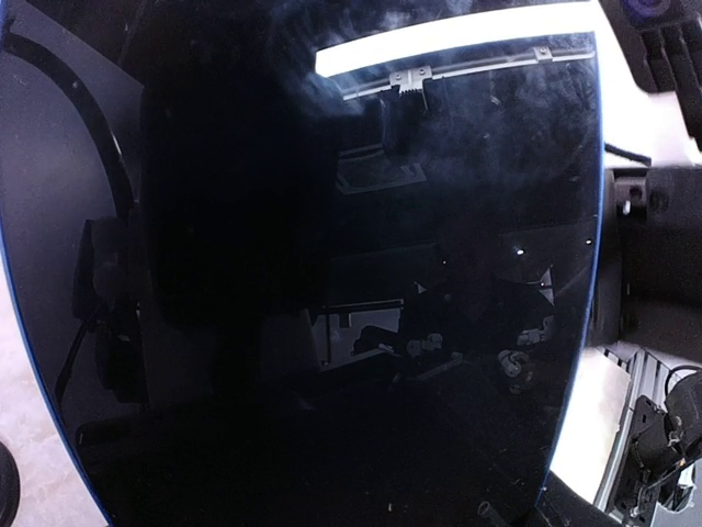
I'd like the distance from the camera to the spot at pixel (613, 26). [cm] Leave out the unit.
7.9
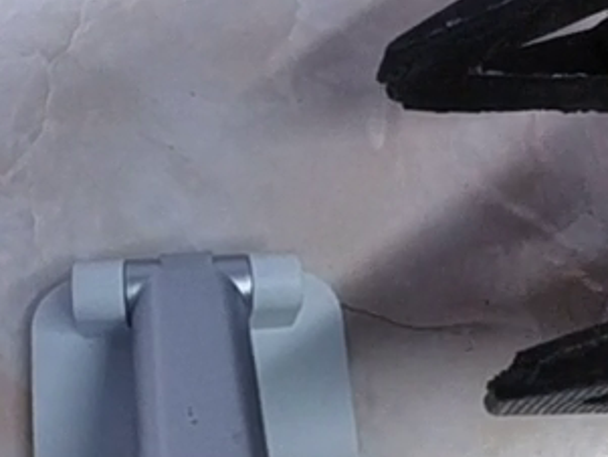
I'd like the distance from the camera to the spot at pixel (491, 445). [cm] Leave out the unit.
15.4
